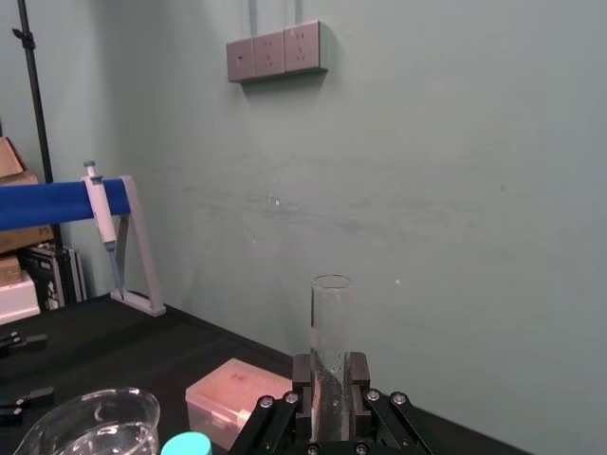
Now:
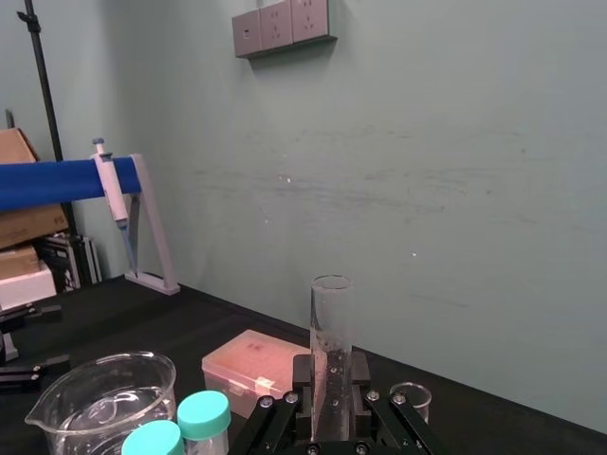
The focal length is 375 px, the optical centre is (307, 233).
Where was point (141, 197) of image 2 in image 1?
[130, 218]
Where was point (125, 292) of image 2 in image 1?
[110, 313]
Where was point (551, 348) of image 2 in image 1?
[527, 377]
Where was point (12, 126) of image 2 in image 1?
[1, 135]
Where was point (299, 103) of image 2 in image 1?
[289, 129]
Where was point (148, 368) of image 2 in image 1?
[133, 402]
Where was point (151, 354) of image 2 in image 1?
[137, 391]
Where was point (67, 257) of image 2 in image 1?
[51, 269]
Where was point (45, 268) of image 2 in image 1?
[28, 279]
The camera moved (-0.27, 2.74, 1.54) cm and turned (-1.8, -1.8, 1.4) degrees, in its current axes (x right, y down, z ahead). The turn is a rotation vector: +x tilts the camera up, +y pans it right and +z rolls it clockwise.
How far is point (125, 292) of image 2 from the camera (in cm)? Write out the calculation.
In image 1: (110, 313)
Lens distortion: small
With the camera's turn undone = (110, 313) rotated by (1.8, 1.8, -1.4) degrees = (128, 304)
Disparity in y = 304 - 292 = 12 px
Pixels from centre = 304 - 233 = 71 px
Depth = (focal length · move down - pixels from centre · move ahead) / disparity = (375 · 2.74 - 71 · 1.54) / 12 = (1027.5 - 109.34) / 12 = 918.16 / 12 = 76.5 cm
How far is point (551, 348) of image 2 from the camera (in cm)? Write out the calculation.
In image 1: (527, 377)
Lens distortion: small
With the camera's turn undone = (527, 377) rotated by (1.8, 1.8, -1.4) degrees = (544, 361)
Disparity in y = 361 - 348 = 13 px
Pixels from centre = 361 - 233 = 128 px
Depth = (focal length · move down - pixels from centre · move ahead) / disparity = (375 · 2.74 - 128 · 1.54) / 13 = (1027.5 - 197.12) / 13 = 830.38 / 13 = 63.9 cm
